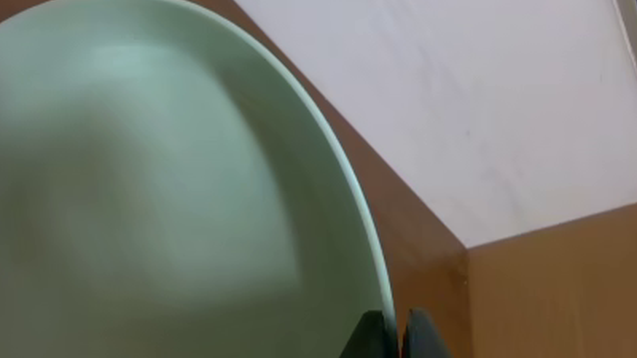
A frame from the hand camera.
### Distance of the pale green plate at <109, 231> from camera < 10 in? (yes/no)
Yes

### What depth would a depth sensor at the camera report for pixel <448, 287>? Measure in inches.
Approximately 31.8 in

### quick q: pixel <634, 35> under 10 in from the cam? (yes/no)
No

